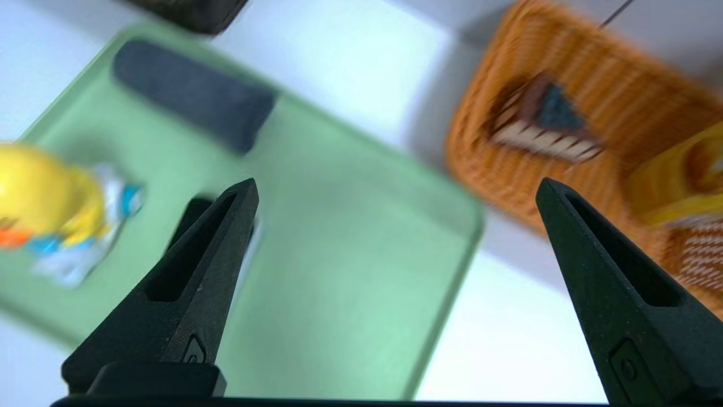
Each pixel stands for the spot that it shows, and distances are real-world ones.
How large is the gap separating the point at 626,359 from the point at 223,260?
9.2cm

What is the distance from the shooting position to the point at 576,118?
32.2 cm

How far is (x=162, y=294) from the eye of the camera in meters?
0.077

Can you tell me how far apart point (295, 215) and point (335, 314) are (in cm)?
9.1

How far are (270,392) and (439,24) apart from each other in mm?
394

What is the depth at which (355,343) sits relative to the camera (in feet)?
0.987

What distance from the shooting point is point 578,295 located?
93 millimetres

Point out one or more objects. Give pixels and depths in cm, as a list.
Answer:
- chocolate cake wedge [541, 121]: 31.7 cm
- yellow snack box [672, 187]: 31.6 cm

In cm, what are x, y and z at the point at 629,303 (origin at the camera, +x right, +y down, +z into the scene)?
(5.3, 2.0, 7.3)

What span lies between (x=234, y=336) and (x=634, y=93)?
1.366ft

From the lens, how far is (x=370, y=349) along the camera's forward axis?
0.301 meters

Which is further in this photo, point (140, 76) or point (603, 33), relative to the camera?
point (603, 33)

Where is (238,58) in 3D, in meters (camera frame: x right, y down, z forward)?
(-0.123, -0.144, 0.356)

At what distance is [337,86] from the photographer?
0.364 m

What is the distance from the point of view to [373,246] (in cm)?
32.4

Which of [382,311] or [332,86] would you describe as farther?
[332,86]

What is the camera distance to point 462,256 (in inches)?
13.12

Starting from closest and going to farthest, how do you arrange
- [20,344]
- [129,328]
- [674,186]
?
[129,328], [20,344], [674,186]
